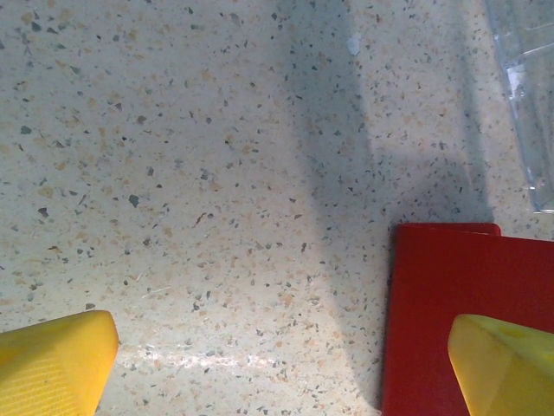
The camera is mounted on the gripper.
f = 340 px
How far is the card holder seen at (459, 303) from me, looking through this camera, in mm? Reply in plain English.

The depth of the card holder seen at (459, 303) is 148 millimeters.

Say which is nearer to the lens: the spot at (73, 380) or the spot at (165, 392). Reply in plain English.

In this photo, of the spot at (73, 380) and the spot at (165, 392), the one closer to the camera is the spot at (73, 380).

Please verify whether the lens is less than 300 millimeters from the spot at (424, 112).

yes

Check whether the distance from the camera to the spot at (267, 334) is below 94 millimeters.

no

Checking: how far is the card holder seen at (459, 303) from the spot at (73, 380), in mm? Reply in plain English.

From the card holder seen at (459, 303) to the spot at (73, 380) it is 147 millimeters.

